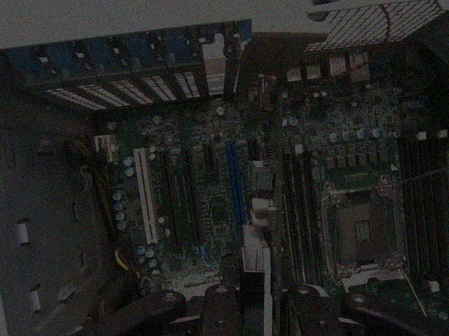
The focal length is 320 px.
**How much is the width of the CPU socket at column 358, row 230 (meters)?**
0.08 metres

